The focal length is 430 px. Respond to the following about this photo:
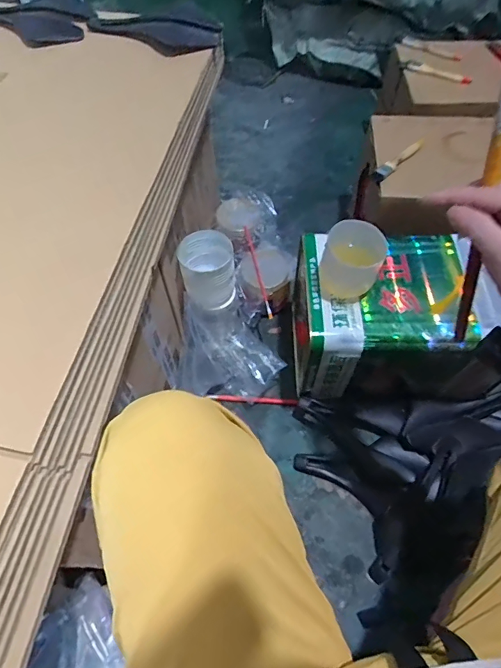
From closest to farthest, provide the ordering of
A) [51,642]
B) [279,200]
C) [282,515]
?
[282,515], [51,642], [279,200]

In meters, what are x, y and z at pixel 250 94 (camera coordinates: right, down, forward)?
(-0.001, -0.752, 1.365)

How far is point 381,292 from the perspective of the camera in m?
0.690

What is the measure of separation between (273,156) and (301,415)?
28.54 inches

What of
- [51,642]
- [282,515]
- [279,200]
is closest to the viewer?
[282,515]

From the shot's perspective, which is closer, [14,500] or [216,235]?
[14,500]

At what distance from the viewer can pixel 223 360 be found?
0.833 metres

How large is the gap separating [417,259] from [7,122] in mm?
666

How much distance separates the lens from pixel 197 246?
2.462ft

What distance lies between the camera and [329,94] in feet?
4.243

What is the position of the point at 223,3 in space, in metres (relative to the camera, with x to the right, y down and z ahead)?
(-0.100, -1.238, 1.627)

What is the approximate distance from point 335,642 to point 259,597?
0.113 meters

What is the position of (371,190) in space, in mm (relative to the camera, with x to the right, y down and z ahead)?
(236, -281, 848)

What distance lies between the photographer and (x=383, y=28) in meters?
1.097

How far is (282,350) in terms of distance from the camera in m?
0.924

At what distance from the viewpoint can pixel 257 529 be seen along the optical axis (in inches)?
13.70

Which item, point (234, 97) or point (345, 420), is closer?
point (345, 420)

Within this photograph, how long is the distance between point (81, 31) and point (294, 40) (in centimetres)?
79.9

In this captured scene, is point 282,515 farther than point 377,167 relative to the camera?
No

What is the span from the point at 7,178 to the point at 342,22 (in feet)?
3.369

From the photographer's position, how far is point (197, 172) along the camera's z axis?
2.644ft

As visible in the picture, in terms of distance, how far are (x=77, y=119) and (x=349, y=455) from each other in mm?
709

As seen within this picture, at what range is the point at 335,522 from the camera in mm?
744
